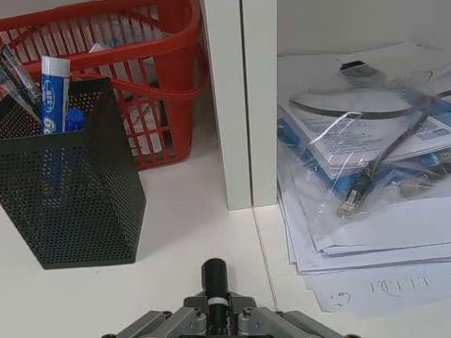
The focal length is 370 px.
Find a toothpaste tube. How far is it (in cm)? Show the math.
Pixel: (53, 77)
Edges: (41, 95), (68, 95)
Size in pixels = 68 - 41 = 27 px
Real size ≈ 1.6 cm
Distance = focal length · real size / size in pixels = 370 · 1.6 / 27 = 21.9 cm
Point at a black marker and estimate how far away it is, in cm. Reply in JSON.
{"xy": [214, 279], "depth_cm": 21.2}
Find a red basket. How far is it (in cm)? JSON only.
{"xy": [143, 50], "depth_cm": 25.7}
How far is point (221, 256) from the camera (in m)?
0.26
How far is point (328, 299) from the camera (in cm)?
21.9
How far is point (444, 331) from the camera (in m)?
0.20
